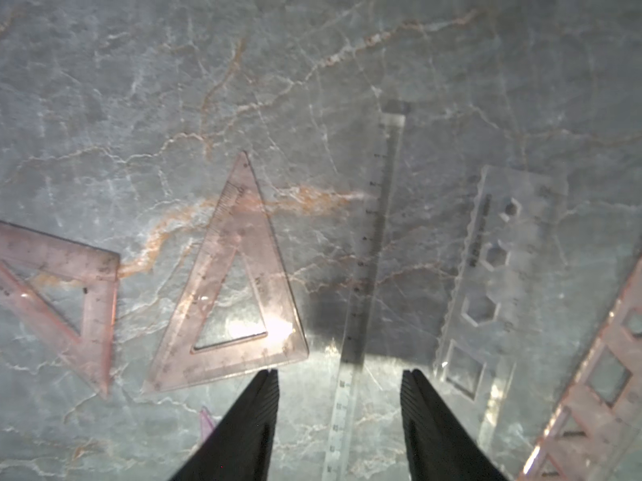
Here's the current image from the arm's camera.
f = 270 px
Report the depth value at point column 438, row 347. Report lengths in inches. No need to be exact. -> Roughly 4 in.
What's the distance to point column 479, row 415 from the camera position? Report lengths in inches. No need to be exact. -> Roughly 4 in.
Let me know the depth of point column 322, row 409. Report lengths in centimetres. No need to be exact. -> Roughly 13 cm.
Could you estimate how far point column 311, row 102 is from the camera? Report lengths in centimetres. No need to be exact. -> Roughly 10 cm.
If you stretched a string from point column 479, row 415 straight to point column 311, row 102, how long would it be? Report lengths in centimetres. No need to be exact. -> Roughly 14 cm.
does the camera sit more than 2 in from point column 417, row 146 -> Yes.
